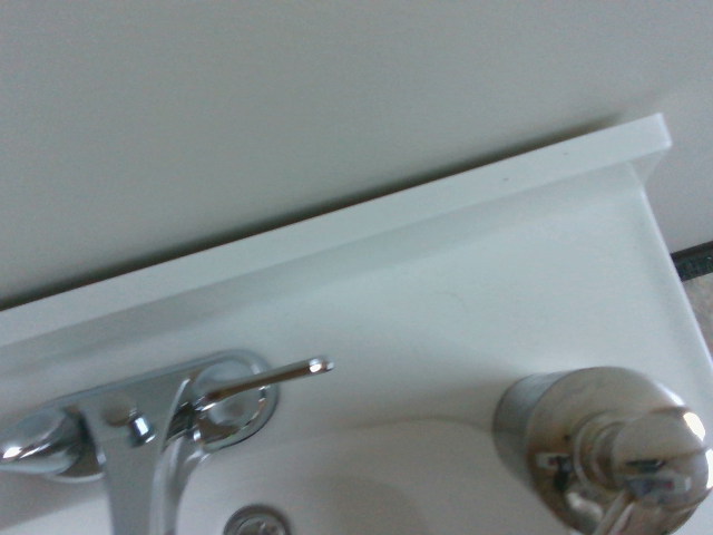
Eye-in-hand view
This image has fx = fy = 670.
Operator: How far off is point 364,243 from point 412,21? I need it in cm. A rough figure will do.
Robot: Roughly 15 cm in a straight line.
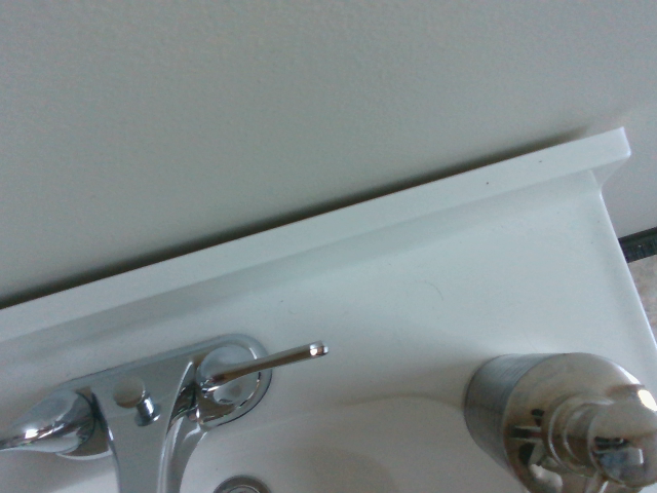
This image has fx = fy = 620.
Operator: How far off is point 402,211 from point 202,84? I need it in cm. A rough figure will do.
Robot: Roughly 16 cm in a straight line.
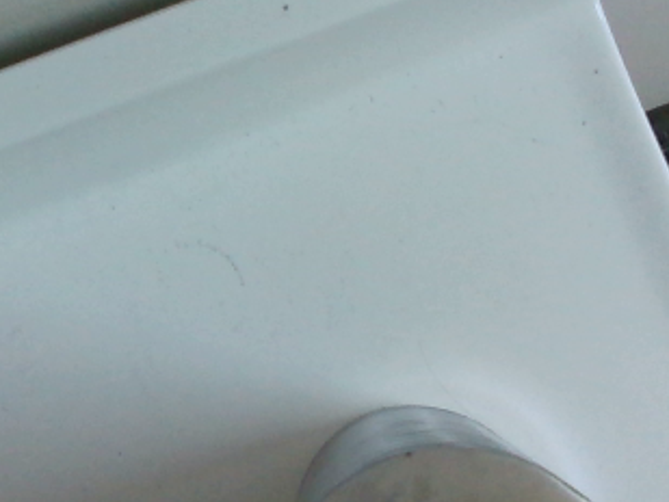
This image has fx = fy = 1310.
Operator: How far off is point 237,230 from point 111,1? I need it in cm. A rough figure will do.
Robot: Roughly 8 cm in a straight line.
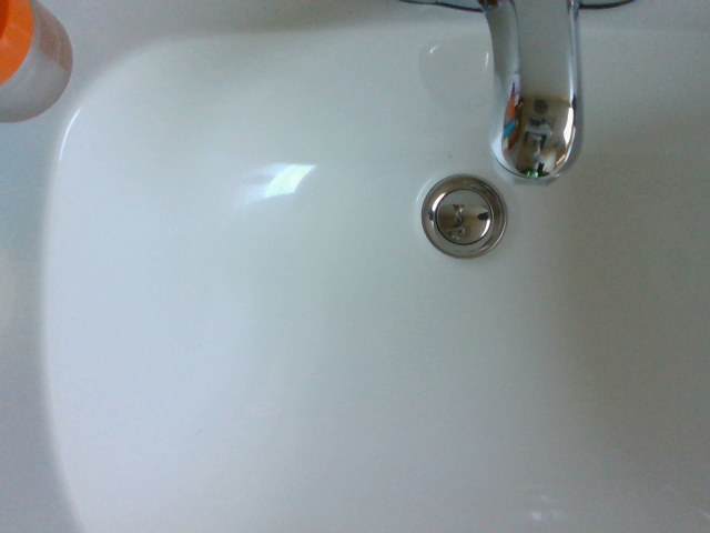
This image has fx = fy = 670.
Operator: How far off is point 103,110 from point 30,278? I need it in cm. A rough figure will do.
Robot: Roughly 9 cm in a straight line.
